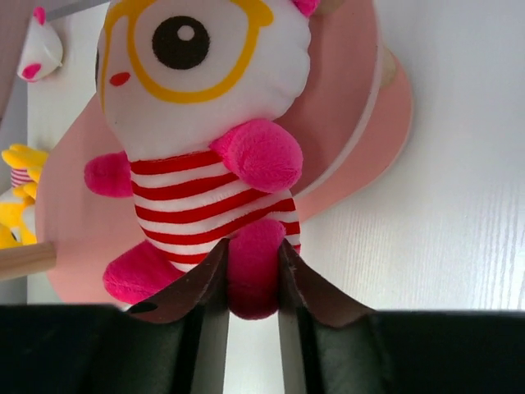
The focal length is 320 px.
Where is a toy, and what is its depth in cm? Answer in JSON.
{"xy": [212, 168], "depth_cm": 14.4}
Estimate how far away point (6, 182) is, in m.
0.793
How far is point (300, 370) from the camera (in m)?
0.071
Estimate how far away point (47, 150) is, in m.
0.707
